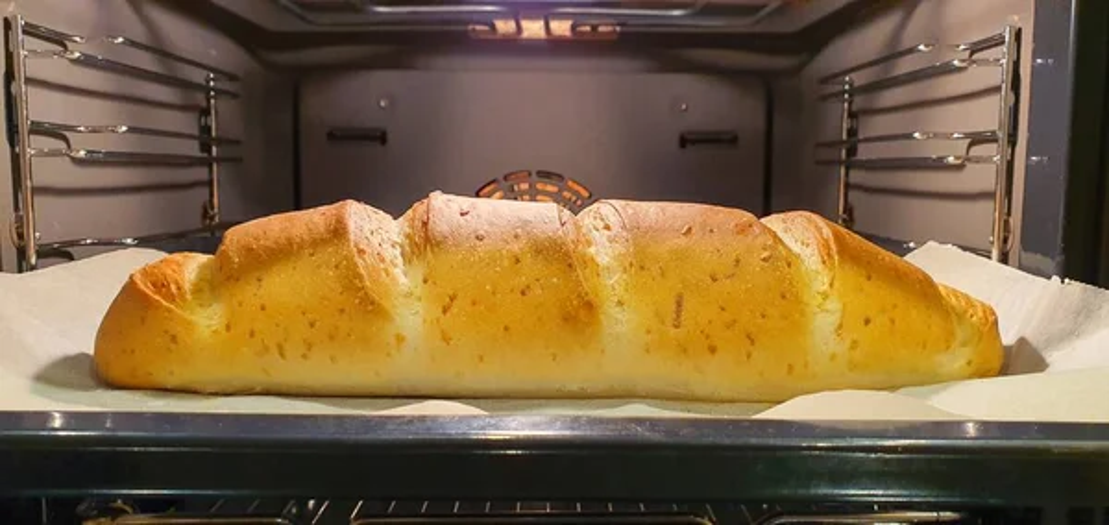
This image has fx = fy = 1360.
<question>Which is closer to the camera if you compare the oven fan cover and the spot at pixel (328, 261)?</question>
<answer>In the depth comparison of the oven fan cover and the spot at pixel (328, 261), the closer one is the spot at pixel (328, 261).</answer>
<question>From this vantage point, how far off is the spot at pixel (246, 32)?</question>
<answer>The distance from the camera to the spot at pixel (246, 32) is 117.7 cm.</answer>
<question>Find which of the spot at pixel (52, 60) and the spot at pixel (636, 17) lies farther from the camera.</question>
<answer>Of the spot at pixel (52, 60) and the spot at pixel (636, 17), the one sitting further away is the spot at pixel (636, 17).</answer>
